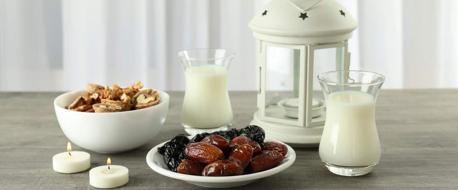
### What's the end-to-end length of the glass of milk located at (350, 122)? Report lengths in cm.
10.8 cm

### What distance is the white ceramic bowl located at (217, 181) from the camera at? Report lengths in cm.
62.6 cm

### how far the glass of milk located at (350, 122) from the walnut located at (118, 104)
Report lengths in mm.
258 mm

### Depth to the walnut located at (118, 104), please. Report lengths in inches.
29.6 in

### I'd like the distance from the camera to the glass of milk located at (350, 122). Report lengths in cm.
68.0 cm

